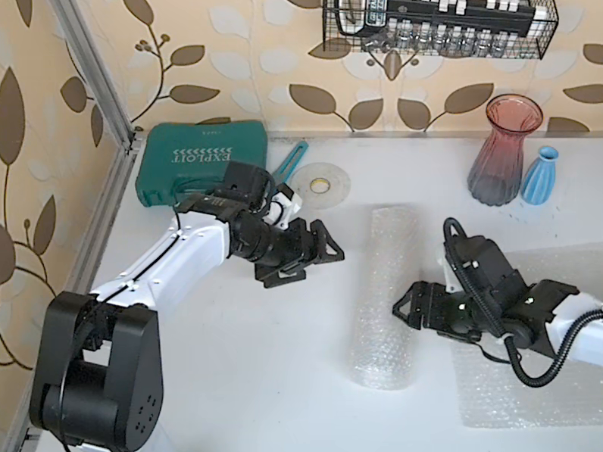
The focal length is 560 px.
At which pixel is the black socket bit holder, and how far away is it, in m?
(422, 14), 0.852 m
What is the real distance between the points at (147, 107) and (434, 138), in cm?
63.4
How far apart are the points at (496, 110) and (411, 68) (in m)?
0.219
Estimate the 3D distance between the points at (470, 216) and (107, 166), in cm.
79.6
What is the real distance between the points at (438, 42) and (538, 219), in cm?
42.2
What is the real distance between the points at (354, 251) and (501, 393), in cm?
34.7
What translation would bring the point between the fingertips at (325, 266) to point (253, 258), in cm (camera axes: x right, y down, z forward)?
-9.3, -2.5, -11.0
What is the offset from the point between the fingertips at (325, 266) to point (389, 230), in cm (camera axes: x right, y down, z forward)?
10.7, -5.0, 8.9
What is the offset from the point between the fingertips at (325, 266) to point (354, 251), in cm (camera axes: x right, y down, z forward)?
4.5, -0.6, 15.2
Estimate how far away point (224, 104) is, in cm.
119.6
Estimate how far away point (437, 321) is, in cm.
76.8
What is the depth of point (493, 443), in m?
0.844
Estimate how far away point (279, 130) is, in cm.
126.5
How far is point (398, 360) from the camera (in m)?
0.826
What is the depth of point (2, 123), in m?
0.841
